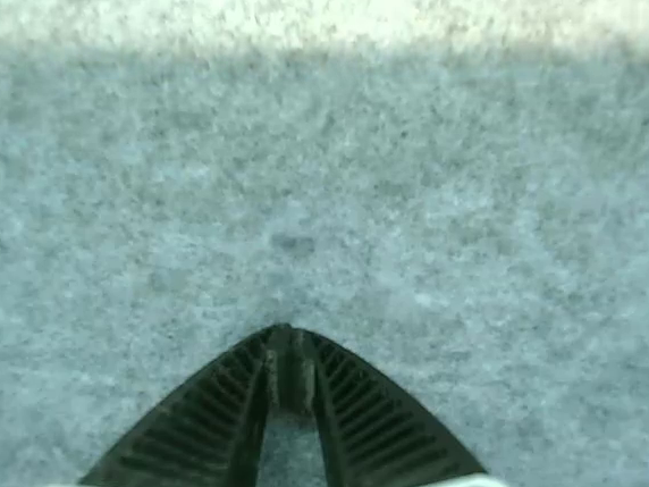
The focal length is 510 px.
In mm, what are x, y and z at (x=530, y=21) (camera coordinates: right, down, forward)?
(45, -48, 111)

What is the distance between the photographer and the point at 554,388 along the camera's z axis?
11.6 cm

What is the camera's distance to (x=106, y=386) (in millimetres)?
121

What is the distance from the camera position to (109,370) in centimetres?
12.1

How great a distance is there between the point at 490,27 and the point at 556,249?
0.166ft

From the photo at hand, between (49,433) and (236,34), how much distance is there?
102mm

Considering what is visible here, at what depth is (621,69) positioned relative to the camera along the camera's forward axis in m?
0.111

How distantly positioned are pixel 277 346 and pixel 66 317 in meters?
0.052

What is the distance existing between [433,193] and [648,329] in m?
0.057

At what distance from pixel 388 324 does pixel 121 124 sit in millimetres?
75

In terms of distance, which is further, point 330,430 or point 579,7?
point 579,7

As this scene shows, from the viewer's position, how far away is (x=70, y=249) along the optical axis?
119 mm

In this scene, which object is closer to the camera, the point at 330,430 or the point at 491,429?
the point at 330,430

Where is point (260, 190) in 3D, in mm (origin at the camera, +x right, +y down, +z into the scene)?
(-14, -12, 116)

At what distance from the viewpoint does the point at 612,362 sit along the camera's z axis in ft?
0.378

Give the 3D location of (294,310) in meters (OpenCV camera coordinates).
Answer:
(-0.007, 0.015, 0.117)

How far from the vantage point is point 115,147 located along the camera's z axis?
11.7 cm

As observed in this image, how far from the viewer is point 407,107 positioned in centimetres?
11.3

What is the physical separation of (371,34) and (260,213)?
4.6 centimetres

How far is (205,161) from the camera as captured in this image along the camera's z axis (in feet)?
0.380

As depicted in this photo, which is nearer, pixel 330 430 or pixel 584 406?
pixel 330 430
